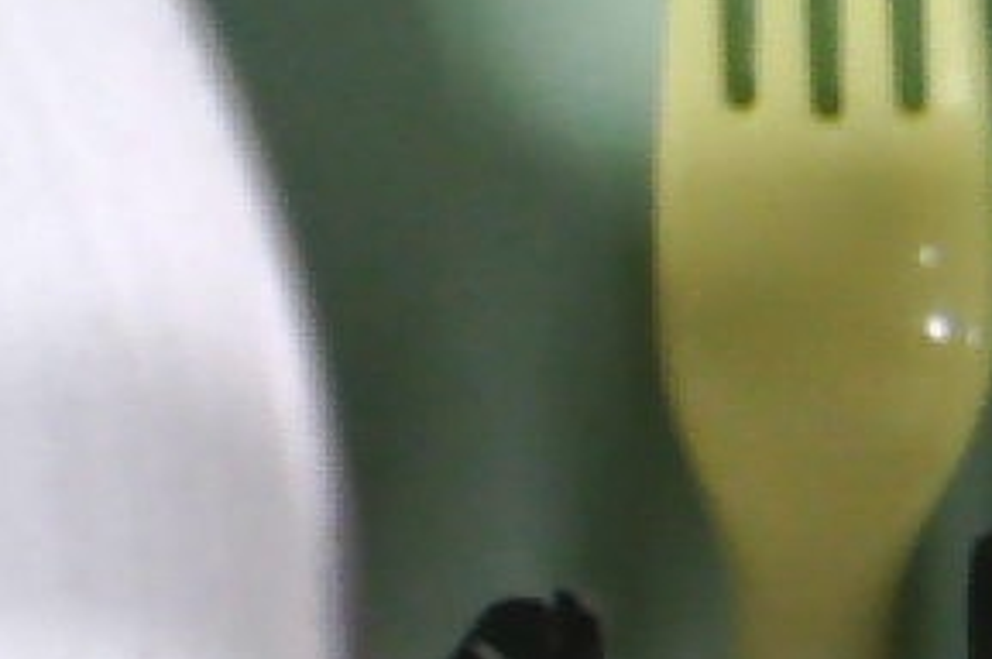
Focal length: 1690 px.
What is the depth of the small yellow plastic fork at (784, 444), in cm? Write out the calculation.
Real span: about 2.0 cm
Edges: (684, 444), (962, 444)
Span in the image = 962 - 684 = 278 px
Depth = focal length * real span / span in the image = 1690 * 2.0 / 278 = 12.2 cm
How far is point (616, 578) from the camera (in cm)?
13.4
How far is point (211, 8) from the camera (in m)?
0.12
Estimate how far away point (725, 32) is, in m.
0.12
